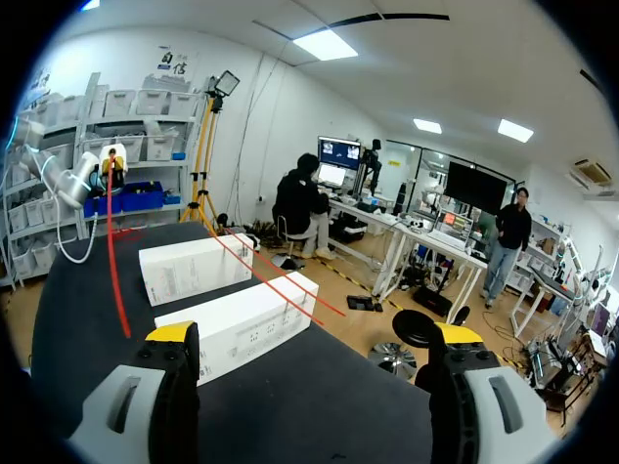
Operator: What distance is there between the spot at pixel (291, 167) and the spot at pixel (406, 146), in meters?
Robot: 3.735 m
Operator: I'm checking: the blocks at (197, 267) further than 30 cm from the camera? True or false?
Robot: true
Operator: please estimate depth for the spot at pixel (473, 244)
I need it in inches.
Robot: 61.7 in
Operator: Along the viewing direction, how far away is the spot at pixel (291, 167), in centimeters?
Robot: 329.4 cm
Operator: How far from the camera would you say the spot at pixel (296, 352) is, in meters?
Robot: 0.334 m
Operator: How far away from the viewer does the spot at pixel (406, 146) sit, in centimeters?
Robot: 502.0 cm
